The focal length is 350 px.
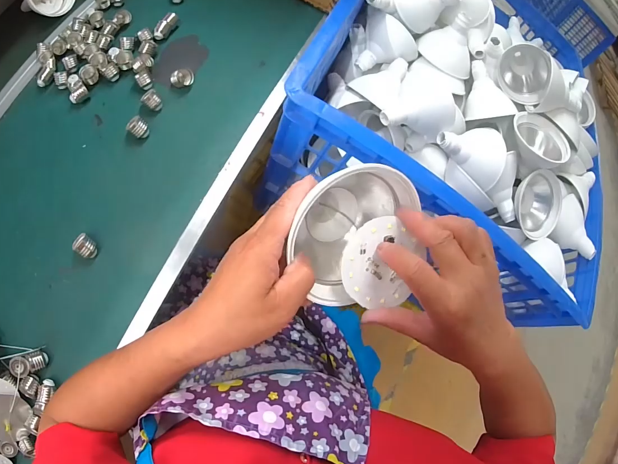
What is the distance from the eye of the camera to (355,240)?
263 millimetres

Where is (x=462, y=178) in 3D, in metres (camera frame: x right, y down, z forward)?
(0.258, -0.086, 0.524)

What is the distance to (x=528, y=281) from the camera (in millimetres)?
444

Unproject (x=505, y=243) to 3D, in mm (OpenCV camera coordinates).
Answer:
(271, 15, 413)

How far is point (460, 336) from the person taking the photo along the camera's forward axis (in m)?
0.22

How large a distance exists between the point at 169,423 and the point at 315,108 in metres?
0.34

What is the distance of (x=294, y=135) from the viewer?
0.48m

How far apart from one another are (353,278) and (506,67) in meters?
0.54

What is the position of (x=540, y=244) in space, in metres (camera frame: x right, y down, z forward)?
(0.424, 0.022, 0.518)

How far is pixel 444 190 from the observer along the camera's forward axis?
39.1cm

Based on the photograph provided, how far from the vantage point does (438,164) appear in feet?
1.95

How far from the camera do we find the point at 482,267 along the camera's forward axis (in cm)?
22.6

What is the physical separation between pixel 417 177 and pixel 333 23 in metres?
0.23

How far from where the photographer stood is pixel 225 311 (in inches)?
8.24

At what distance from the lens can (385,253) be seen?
0.826 ft
